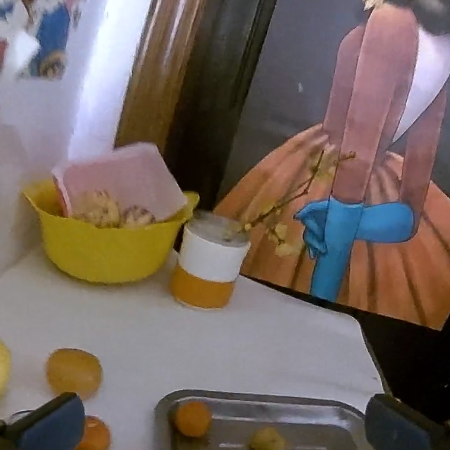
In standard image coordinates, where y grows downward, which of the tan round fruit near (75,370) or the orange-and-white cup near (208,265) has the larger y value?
the tan round fruit
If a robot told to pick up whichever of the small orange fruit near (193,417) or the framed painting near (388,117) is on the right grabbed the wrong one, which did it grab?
the small orange fruit
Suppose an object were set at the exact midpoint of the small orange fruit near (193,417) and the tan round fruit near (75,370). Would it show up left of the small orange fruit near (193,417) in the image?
yes
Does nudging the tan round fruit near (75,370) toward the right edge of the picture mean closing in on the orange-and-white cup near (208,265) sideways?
yes
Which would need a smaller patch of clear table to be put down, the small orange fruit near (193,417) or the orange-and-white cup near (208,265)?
the small orange fruit
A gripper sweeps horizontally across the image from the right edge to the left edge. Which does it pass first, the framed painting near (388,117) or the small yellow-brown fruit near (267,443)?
the framed painting
